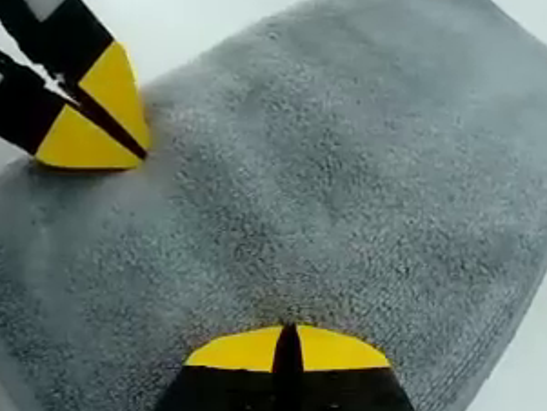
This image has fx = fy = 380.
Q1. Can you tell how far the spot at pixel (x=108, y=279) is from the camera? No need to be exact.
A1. 5 inches.

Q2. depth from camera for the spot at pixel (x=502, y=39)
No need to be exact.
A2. 9 inches.

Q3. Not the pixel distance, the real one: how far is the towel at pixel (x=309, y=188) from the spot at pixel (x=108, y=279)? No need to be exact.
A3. 3 inches.

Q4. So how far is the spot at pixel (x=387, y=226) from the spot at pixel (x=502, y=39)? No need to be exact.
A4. 7 inches.

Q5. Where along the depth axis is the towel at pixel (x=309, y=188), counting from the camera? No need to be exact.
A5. 6 inches.

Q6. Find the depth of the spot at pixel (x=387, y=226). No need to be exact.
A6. 6 inches.

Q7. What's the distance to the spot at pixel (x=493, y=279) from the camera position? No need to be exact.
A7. 5 inches.

